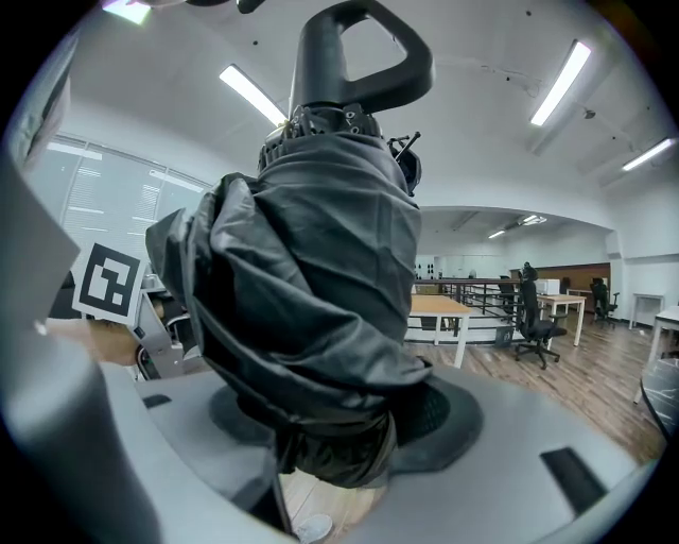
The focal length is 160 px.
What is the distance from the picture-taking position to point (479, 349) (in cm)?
188.2

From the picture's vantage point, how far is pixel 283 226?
2.85 inches

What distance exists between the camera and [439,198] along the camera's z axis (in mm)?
2246

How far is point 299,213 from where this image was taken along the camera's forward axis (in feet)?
0.24

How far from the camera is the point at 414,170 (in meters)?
0.53

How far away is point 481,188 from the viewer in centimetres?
196.4

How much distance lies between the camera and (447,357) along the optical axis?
5.995 ft

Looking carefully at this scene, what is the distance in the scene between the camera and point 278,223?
0.237ft

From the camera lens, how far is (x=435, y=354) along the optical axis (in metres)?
1.96
